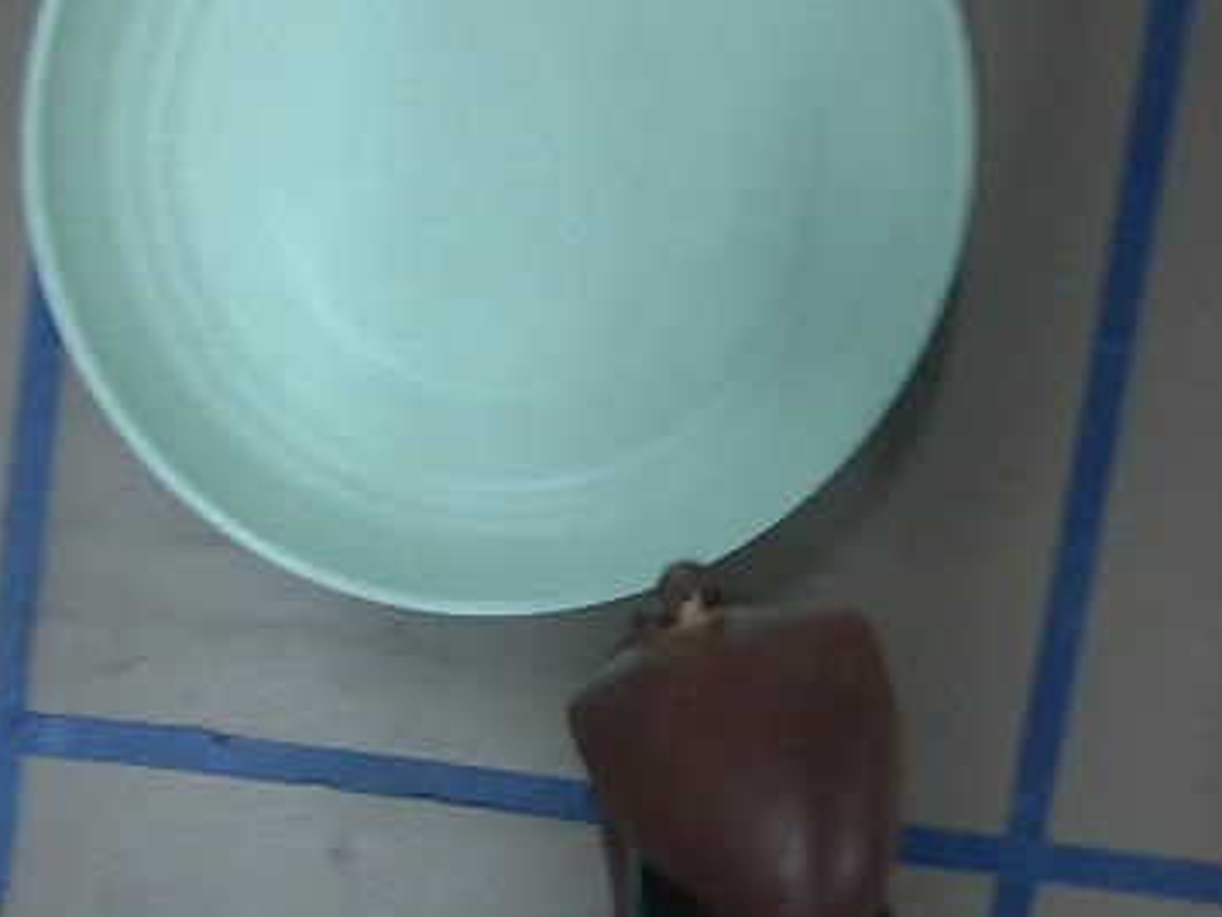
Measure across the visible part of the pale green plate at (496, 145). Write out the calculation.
True size ~ 19.9 cm
Edge pixels: (25, 133), (973, 133)
Apparent size = 973 - 25 = 948 px
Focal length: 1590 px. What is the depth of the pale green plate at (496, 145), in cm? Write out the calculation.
Depth = focal length * true size / apparent size = 1590 * 19.9 / 948 = 33.4 cm
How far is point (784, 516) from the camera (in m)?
0.340
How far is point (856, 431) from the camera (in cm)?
34.0
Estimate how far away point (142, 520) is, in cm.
36.6
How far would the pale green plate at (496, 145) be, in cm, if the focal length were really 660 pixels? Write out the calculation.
Depth = focal length * true size / apparent size = 660 * 19.9 / 948 = 13.9 cm
